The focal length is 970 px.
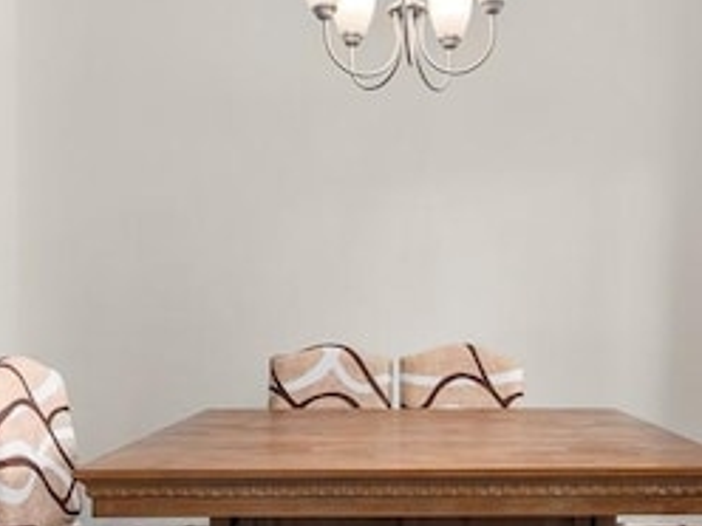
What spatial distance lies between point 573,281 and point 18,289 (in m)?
2.22

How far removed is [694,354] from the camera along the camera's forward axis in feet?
12.3

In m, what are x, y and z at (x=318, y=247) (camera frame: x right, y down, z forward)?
(-0.12, -0.06, 3.92)

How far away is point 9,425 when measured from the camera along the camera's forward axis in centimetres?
234

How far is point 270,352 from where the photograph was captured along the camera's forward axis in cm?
391

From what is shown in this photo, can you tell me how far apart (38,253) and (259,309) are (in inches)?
36.1

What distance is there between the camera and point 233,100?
13.0 ft

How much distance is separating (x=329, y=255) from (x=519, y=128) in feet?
3.00

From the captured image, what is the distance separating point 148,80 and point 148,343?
41.7 inches

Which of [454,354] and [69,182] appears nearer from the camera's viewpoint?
[454,354]

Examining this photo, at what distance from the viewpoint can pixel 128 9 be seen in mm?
4025

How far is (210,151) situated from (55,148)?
63 cm

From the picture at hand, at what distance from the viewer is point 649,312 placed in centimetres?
378

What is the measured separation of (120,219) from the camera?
158 inches

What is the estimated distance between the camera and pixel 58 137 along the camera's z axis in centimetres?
403

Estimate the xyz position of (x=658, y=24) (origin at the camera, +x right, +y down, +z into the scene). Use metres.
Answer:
(1.24, -0.96, 3.83)

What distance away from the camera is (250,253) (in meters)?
3.95

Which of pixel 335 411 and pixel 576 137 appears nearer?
pixel 335 411

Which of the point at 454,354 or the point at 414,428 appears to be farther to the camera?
the point at 454,354

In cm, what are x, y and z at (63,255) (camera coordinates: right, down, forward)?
(-114, -2, 401)

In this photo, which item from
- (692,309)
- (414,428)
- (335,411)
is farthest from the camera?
(692,309)

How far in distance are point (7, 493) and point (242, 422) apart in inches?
24.6

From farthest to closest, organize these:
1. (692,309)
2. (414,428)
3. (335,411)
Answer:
(692,309) → (335,411) → (414,428)
